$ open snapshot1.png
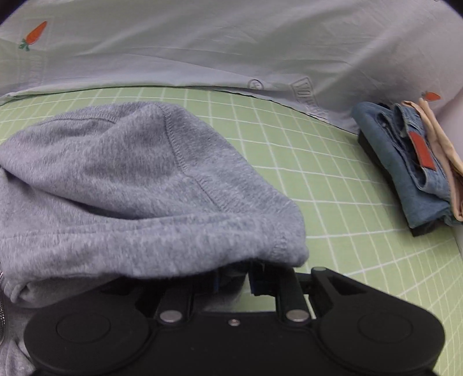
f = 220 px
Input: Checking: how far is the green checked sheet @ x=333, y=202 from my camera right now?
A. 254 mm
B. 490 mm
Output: A
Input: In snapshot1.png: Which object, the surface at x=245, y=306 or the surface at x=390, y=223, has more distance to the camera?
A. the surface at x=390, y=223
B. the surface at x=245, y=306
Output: A
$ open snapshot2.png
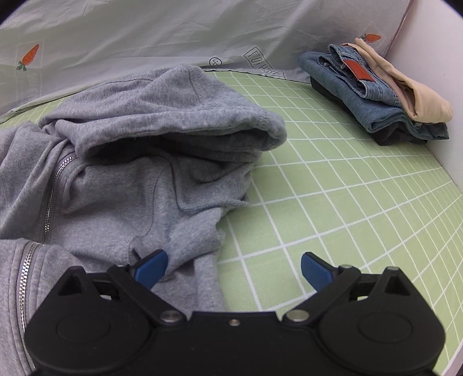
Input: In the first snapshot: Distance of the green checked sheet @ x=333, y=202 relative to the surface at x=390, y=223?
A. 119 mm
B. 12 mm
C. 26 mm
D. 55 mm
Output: A
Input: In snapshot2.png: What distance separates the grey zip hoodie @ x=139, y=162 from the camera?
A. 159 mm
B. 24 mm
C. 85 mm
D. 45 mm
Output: A
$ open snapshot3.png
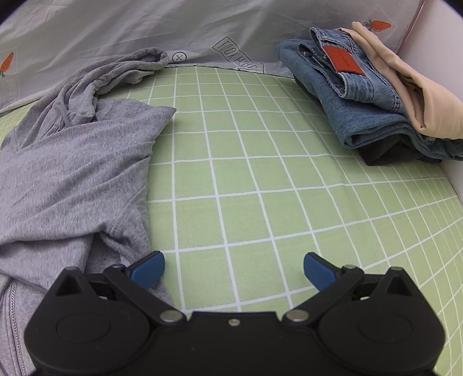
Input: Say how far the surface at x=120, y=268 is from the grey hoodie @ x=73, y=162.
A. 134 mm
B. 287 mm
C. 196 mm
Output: A
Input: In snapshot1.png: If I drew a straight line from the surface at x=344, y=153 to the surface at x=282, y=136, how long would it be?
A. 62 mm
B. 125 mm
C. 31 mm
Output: B
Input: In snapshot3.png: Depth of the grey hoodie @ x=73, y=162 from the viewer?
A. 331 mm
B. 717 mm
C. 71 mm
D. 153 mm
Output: D
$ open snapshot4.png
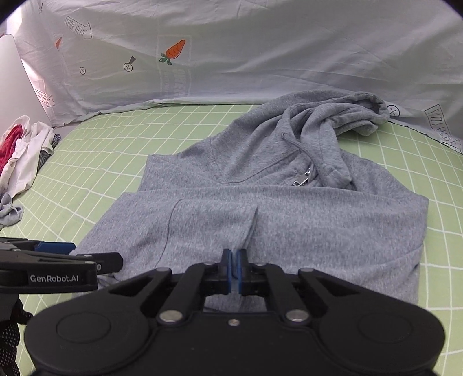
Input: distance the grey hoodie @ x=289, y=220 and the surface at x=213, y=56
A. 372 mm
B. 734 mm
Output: A
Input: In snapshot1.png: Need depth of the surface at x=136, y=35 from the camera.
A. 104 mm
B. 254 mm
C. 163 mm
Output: B
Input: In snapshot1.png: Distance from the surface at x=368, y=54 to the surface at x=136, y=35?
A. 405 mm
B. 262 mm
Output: A
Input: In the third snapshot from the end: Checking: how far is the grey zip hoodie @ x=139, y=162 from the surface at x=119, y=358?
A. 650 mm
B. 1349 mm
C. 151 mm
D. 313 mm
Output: C
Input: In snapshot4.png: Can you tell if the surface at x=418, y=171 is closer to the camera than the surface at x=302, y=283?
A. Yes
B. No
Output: B
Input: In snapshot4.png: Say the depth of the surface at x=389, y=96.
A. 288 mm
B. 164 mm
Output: A
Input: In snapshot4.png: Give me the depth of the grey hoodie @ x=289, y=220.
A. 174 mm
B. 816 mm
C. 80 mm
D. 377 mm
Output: A
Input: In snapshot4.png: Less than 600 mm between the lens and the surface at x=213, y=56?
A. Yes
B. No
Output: A
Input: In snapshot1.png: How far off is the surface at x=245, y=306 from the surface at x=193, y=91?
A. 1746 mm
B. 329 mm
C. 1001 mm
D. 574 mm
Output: B
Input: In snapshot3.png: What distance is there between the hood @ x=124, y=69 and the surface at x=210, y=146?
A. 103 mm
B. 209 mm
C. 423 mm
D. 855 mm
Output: B
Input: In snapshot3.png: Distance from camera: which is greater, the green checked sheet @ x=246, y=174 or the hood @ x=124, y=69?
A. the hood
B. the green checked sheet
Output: A
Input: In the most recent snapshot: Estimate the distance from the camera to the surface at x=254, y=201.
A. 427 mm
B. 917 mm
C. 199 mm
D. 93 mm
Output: C
